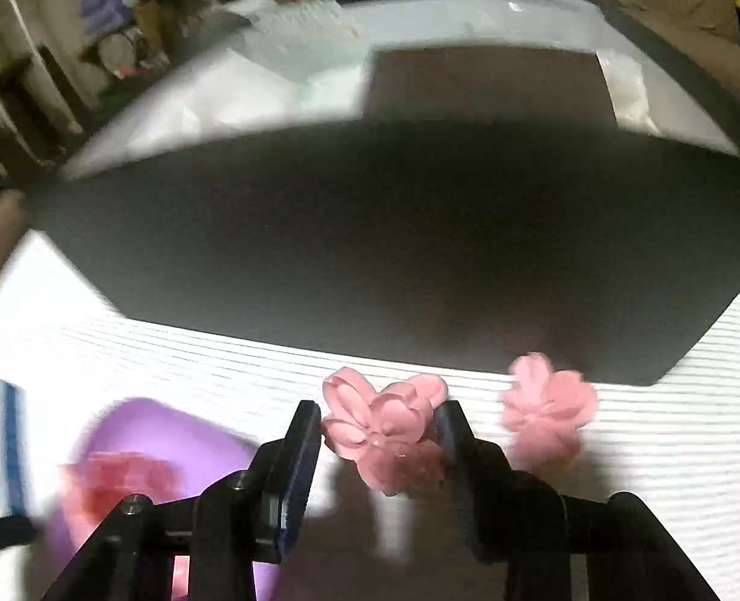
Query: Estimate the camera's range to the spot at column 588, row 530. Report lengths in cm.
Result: 5.5 centimeters
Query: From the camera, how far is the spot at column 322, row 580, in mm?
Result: 119 millimeters
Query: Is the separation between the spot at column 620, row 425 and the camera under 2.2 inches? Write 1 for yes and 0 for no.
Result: 0
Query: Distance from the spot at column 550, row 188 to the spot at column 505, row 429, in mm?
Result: 103 millimeters
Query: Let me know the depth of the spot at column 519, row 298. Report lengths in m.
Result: 0.123 meters
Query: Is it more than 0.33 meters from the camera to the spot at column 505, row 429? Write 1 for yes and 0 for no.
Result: 0
